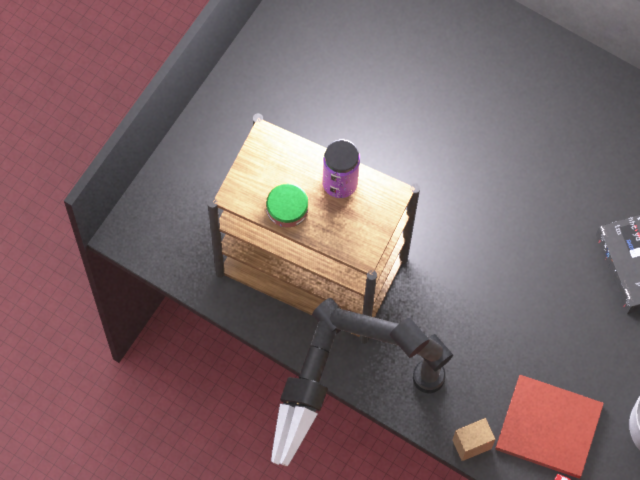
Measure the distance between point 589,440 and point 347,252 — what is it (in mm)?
722

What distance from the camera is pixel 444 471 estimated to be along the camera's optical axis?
15.978ft

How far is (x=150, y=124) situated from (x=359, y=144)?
489 millimetres

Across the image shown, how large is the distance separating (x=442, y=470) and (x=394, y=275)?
948mm

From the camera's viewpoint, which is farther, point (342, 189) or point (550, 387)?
point (550, 387)

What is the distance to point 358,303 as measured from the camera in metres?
3.93

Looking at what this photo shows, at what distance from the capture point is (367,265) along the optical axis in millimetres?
3673

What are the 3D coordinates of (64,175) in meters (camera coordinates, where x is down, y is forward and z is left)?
(-0.180, 5.151, 0.713)

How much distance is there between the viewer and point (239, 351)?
195.99 inches

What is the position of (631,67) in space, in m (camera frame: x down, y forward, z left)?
(-0.402, 4.306, -0.726)

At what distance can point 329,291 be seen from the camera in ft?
12.93

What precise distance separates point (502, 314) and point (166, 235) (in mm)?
770

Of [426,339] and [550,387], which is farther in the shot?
[550,387]

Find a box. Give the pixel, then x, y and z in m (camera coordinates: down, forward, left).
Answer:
(473, 439), at (0.421, 3.900, -0.324)

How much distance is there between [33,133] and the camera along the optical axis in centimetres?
519.4

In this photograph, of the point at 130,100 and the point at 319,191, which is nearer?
the point at 319,191

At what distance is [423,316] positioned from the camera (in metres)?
4.08

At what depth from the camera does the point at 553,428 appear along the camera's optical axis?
13.045 ft
